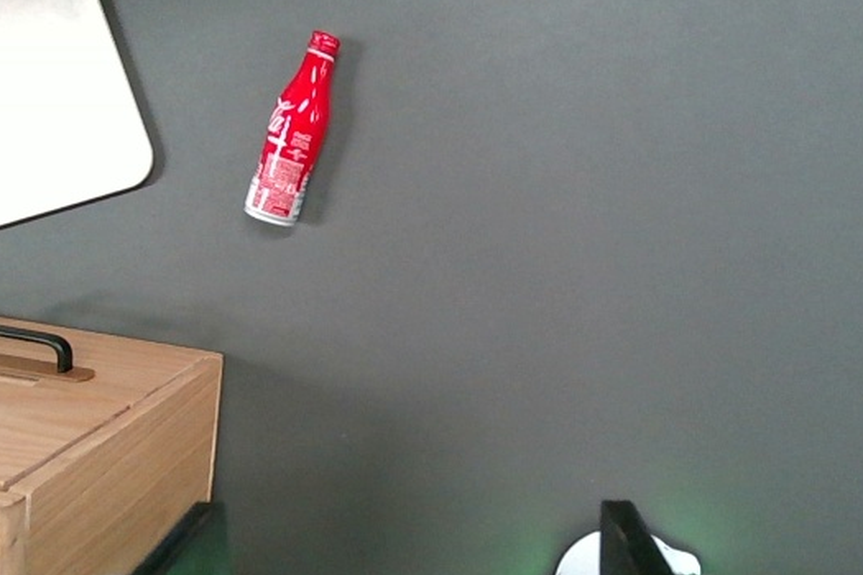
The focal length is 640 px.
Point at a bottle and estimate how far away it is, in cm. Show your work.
Location: (298, 124)
Edge pixels: (269, 220), (325, 33)
Apparent size = √((325 − 269)² + (220 − 33)²) = 195 px
Real size ≈ 18.9 cm
Depth = focal length × real size / apparent size = 640 × 18.9 / 195 = 62.0 cm
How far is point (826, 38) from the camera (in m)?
0.620
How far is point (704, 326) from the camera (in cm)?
67.6
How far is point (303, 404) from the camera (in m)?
0.702
